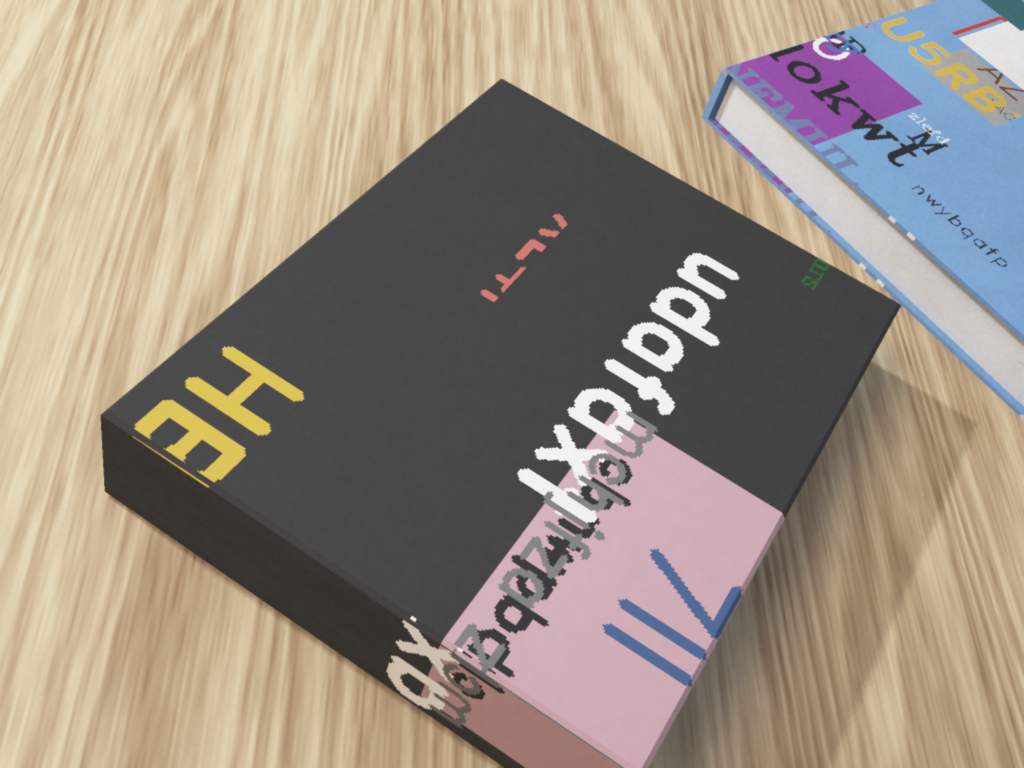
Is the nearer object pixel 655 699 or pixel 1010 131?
pixel 655 699

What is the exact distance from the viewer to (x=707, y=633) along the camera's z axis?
0.176 meters

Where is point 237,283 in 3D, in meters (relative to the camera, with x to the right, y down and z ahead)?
(-0.051, -0.019, 0.226)

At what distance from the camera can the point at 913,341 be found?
259 millimetres

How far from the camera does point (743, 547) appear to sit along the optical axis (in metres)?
0.187

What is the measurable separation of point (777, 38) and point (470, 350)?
0.170 metres

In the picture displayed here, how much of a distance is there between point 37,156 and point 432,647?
0.133m

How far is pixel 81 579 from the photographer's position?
0.183 m

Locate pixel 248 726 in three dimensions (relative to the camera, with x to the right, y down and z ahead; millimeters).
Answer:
(-38, 49, 174)

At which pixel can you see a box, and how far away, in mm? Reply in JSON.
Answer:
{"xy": [508, 430], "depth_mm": 191}

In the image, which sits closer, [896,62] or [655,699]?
[655,699]

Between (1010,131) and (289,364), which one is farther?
(1010,131)

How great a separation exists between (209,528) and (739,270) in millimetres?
108

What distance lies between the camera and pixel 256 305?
0.641 feet

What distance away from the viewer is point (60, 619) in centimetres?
17.8

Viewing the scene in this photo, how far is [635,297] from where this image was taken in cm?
21.6

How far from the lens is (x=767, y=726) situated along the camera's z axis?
0.193 meters

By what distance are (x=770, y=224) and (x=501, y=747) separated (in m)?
0.145
